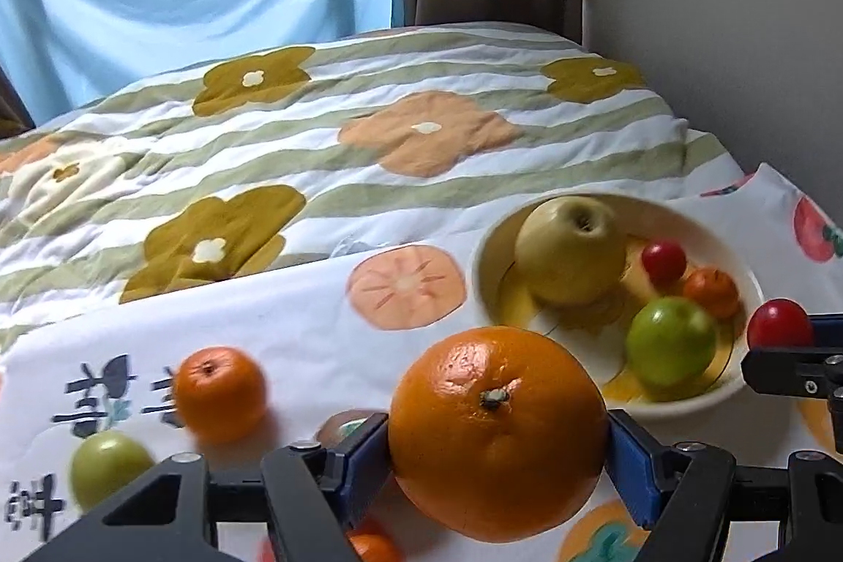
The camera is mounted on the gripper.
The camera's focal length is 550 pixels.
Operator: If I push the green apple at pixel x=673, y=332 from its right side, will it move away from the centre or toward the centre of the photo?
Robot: Toward the centre.
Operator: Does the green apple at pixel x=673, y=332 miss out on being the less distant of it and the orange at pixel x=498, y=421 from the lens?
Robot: Yes.
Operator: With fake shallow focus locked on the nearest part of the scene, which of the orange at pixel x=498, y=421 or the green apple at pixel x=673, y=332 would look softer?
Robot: The green apple.
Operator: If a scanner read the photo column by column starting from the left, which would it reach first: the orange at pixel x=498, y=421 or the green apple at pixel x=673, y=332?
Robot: The orange.
